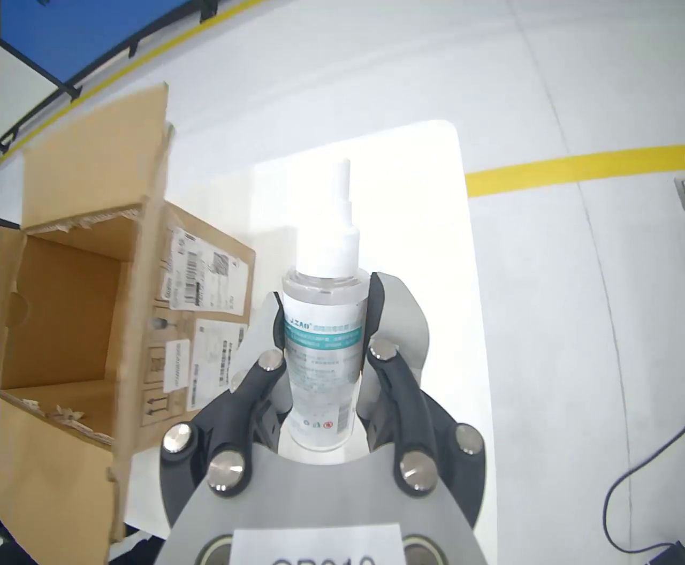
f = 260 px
<question>Calculate the distance from pixel x=214, y=435 to pixel x=569, y=127.
A. 2.190 meters
B. 0.461 meters
C. 1.302 meters
D. 0.775 meters</question>
<answer>C.</answer>
<question>Is it pixel x=81, y=449 or pixel x=569, y=127 that's closer to the camera?
A. pixel x=569, y=127
B. pixel x=81, y=449</question>
<answer>B.</answer>
<question>In this picture, how far from the camera is pixel x=257, y=343?
A. 0.181 meters
B. 0.049 meters
C. 0.094 meters
D. 0.026 meters</question>
<answer>C.</answer>
<question>Tell which is farther away: pixel x=70, y=362 or pixel x=214, y=435.
A. pixel x=70, y=362
B. pixel x=214, y=435</question>
<answer>A.</answer>
